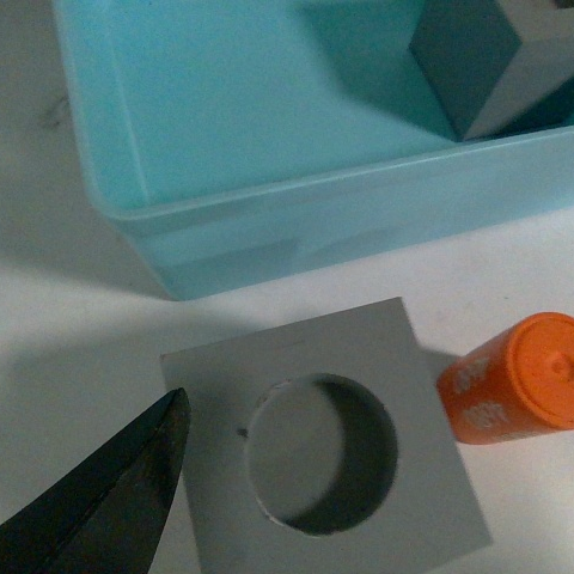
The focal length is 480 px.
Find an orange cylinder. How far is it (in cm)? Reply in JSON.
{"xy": [518, 388], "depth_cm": 17.7}
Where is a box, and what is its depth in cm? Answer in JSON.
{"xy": [266, 140], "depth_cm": 29.8}
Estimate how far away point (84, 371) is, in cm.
23.0
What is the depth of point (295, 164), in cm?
29.4
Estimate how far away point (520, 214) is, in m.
0.292
